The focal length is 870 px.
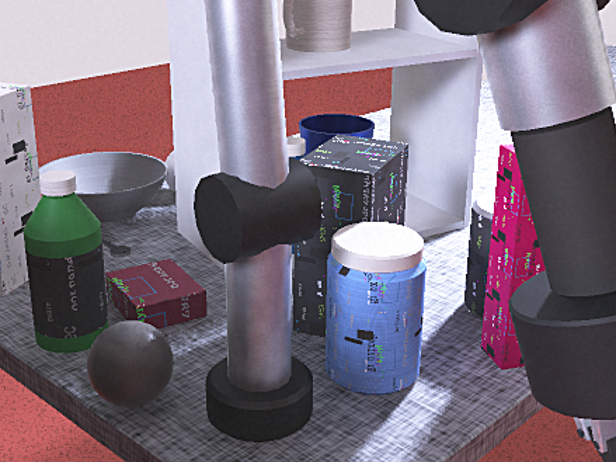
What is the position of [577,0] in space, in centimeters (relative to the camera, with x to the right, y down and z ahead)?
(10.4, -8.9, 33.5)

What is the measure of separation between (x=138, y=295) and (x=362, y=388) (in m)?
0.239

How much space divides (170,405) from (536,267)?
1.049ft

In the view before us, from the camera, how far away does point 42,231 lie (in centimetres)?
73.3

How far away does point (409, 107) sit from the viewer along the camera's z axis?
1.099 m

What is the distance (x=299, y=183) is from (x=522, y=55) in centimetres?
28.9

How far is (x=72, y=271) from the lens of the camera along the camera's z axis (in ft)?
2.443

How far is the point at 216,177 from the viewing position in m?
0.594

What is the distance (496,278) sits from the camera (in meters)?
0.746

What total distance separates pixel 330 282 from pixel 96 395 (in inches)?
8.35

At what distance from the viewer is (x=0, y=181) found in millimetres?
839

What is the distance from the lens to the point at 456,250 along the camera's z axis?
98.8 cm

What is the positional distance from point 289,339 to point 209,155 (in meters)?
0.306

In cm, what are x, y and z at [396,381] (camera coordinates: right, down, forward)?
(7.2, 12.2, 70.8)

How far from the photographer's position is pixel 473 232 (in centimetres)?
81.9

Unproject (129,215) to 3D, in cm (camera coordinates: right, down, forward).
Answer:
(-21.7, -1.9, 105.9)

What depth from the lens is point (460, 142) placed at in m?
1.025

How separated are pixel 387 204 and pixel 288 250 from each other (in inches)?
7.00
